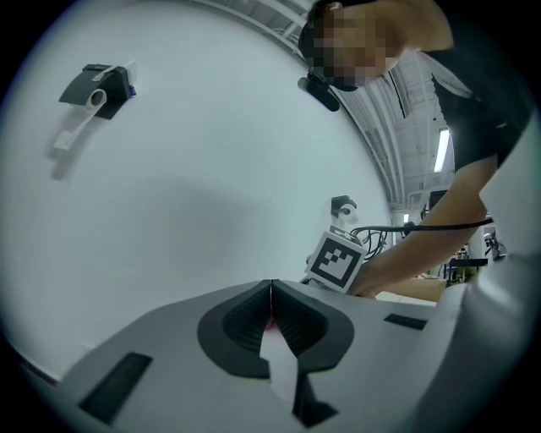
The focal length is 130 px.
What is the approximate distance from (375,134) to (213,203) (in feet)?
7.73

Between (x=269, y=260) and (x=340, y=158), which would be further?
(x=340, y=158)

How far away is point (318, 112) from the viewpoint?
750 millimetres

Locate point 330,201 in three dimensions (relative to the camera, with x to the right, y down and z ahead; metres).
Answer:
(0.347, -0.090, 0.679)

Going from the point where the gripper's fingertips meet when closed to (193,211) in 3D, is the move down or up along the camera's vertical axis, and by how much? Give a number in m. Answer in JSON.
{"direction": "up", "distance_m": 0.067}

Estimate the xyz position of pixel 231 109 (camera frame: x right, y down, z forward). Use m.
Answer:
(-0.132, -0.376, 0.357)

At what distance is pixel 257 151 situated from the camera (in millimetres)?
411

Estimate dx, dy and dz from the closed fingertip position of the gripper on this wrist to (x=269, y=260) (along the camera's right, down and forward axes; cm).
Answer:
(-0.8, 8.8, 29.4)

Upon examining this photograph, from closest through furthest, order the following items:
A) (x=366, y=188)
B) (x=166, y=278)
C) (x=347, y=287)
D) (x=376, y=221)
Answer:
1. (x=347, y=287)
2. (x=166, y=278)
3. (x=366, y=188)
4. (x=376, y=221)

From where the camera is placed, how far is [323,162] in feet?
2.21

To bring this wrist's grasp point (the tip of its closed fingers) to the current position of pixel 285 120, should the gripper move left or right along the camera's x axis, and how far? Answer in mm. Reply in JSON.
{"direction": "right", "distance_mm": 67}

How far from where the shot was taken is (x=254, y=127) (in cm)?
41.0

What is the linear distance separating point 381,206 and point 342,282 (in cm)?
261.9

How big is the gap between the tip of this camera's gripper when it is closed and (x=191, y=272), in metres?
0.27

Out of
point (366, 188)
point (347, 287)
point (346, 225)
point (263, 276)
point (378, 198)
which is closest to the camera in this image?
point (347, 287)

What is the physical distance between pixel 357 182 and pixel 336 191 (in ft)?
1.80

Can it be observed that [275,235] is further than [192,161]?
Yes

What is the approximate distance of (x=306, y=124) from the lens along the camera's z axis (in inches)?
24.43

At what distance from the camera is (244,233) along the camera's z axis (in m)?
0.36

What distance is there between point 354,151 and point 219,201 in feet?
4.80

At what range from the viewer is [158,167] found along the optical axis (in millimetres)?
236

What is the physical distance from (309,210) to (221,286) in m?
0.45

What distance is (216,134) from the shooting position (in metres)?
0.33

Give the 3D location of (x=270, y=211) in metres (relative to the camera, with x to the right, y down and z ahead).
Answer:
(0.005, -0.022, 0.425)

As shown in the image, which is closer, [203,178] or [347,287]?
[347,287]

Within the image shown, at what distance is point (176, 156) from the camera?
0.26 metres

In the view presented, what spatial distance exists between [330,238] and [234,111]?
49.3 cm
